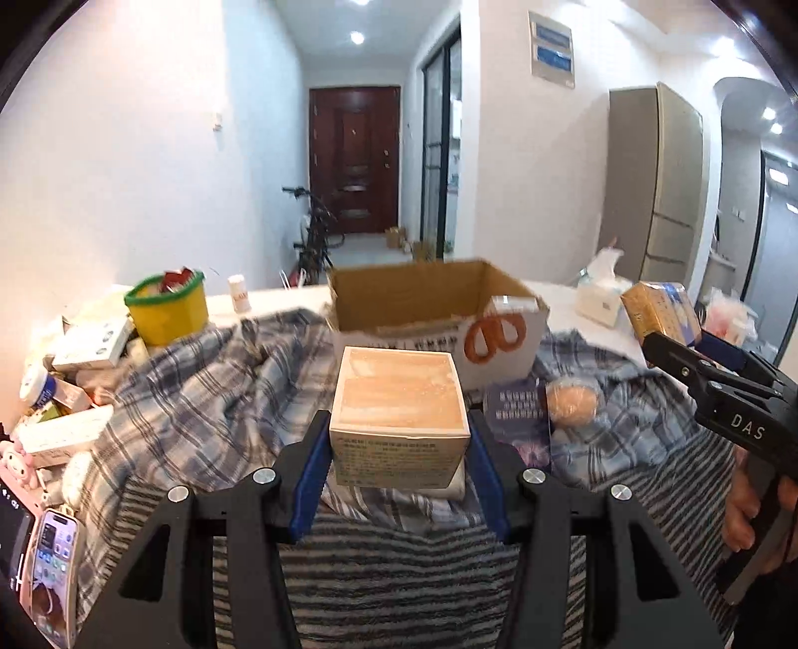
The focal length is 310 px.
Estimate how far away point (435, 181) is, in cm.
257.1
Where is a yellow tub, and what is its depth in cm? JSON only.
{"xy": [164, 318], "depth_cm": 35.9}
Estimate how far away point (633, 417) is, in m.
0.242
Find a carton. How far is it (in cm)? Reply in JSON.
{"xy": [422, 307], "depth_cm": 39.8}
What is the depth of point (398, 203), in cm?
393.3
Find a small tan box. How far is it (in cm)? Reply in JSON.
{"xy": [397, 422], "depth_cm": 10.6}
